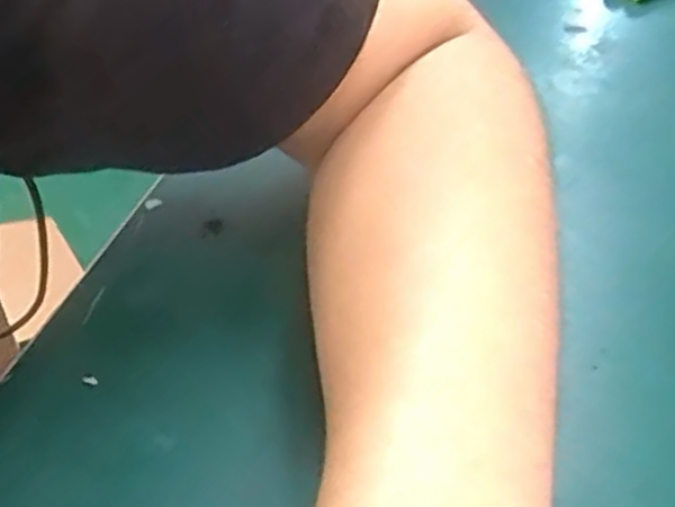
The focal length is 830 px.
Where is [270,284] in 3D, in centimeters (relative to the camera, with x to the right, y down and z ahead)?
(-2.7, 1.2, 32.2)

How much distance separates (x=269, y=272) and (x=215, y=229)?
0.04 metres

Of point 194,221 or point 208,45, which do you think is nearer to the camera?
point 208,45

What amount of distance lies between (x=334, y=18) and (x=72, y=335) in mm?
145

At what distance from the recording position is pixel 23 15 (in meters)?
0.22

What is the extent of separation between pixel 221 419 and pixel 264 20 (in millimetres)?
129

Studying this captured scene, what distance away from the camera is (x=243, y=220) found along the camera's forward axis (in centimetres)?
34.3

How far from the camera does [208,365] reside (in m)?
0.29

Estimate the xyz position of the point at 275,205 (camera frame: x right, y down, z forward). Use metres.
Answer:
(-0.027, -0.020, 0.341)

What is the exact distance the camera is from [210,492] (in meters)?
0.25

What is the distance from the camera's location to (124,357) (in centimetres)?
28.9

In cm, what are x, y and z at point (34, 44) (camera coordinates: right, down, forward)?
(-8.9, -6.1, 23.2)

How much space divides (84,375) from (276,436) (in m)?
0.07

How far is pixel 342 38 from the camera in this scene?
10.41 inches

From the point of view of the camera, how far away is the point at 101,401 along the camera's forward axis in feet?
0.90

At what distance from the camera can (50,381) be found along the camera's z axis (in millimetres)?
277

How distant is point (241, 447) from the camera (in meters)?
0.26

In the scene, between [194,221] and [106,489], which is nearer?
[106,489]

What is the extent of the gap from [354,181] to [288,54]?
0.151 ft

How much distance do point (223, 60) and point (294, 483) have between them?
0.434ft
